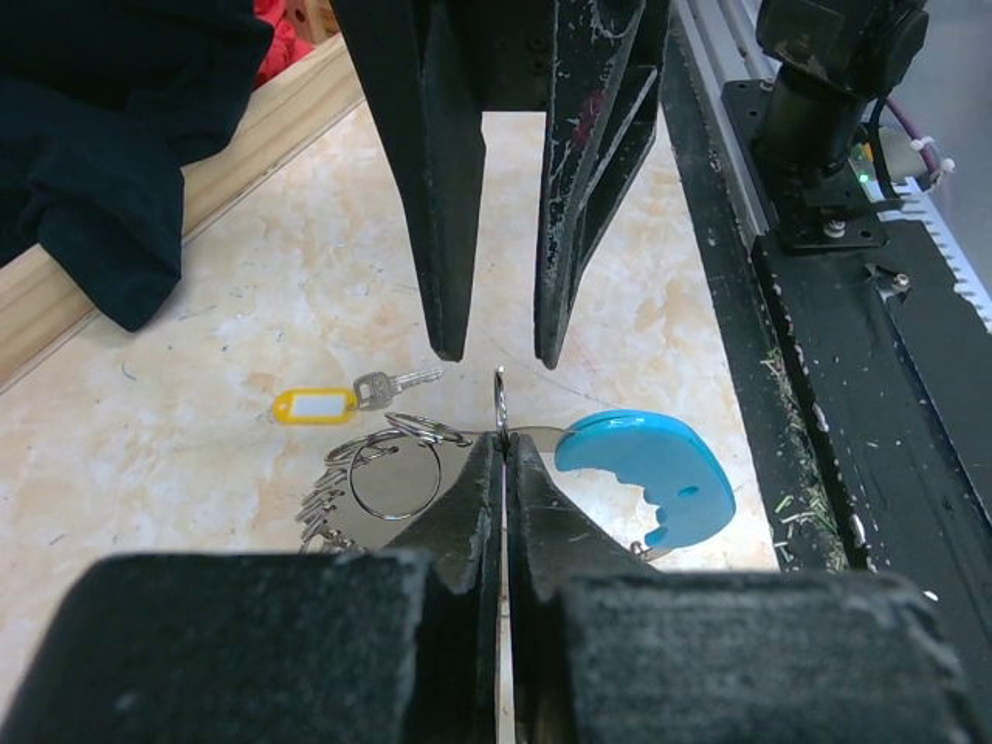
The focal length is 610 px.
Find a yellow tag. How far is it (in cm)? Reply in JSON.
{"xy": [304, 403], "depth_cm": 34.8}
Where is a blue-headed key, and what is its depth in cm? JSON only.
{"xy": [653, 453], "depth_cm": 16.0}
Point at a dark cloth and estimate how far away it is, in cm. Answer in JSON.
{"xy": [121, 92], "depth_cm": 40.1}
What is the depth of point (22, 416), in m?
0.347
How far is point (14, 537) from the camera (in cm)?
30.6
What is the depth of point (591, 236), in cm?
16.5
